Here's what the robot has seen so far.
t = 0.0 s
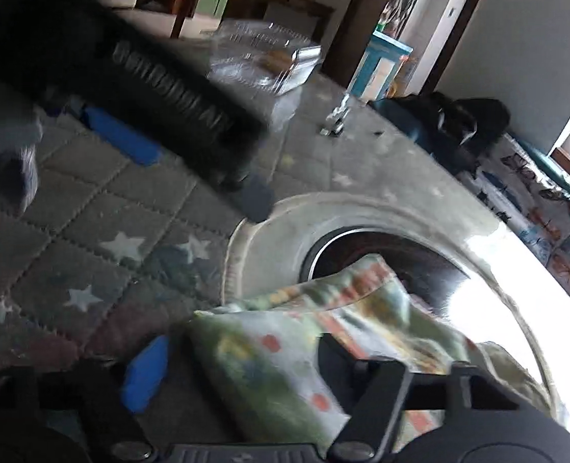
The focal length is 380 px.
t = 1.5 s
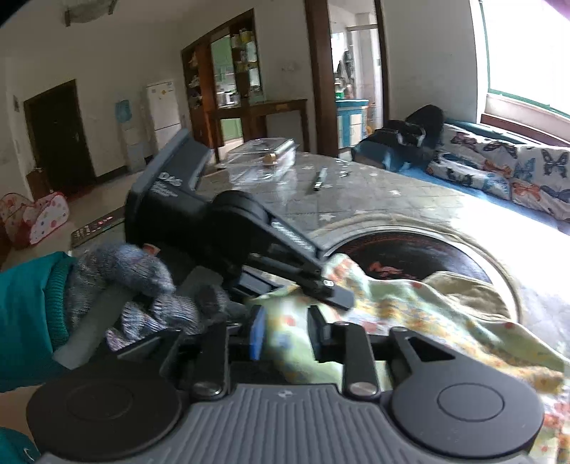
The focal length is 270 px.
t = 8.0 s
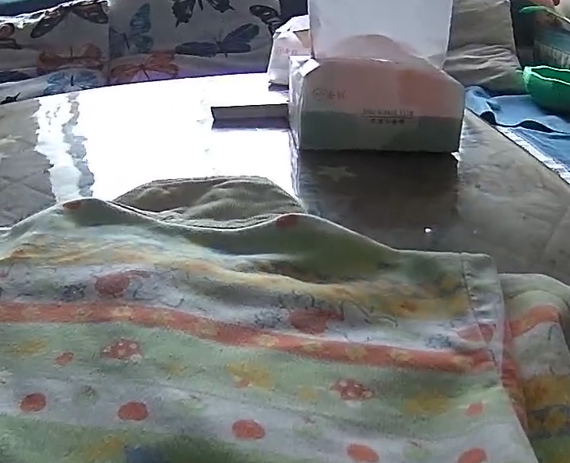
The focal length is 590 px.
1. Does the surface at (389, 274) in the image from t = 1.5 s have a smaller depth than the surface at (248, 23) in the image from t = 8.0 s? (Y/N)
Y
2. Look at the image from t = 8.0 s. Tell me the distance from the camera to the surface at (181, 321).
0.209 metres
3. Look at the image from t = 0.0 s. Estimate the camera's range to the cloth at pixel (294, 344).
0.171 metres
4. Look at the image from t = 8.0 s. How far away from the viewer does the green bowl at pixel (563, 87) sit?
1.651 metres
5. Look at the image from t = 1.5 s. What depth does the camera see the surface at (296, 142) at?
2.871 metres
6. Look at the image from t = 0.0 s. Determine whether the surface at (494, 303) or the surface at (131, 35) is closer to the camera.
the surface at (131, 35)
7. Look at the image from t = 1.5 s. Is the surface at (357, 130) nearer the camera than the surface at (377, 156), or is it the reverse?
the surface at (377, 156)
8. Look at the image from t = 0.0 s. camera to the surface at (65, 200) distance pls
0.205 metres
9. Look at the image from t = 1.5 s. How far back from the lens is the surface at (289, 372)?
0.164 metres
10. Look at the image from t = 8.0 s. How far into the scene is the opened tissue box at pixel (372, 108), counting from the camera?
0.407 metres
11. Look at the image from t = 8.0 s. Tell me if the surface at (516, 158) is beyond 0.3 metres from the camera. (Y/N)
Y
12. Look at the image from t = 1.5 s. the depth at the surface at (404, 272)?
0.290 metres
